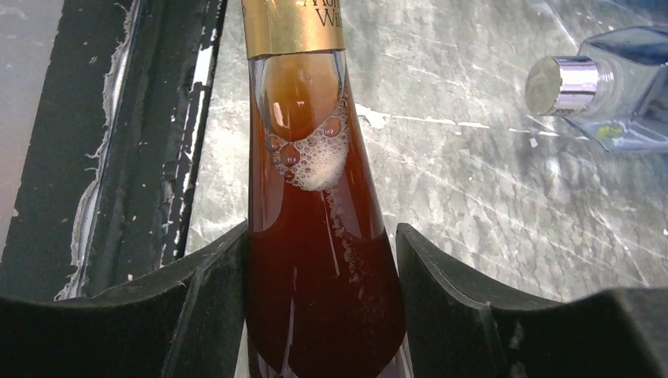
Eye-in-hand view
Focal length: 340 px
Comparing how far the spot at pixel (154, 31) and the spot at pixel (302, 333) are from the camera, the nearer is the spot at pixel (302, 333).
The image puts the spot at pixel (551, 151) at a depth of 0.268 m.
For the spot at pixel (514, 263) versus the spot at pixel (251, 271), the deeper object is the spot at pixel (514, 263).
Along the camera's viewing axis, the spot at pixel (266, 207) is 0.110 m out.
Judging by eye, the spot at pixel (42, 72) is 0.254 m from the camera.
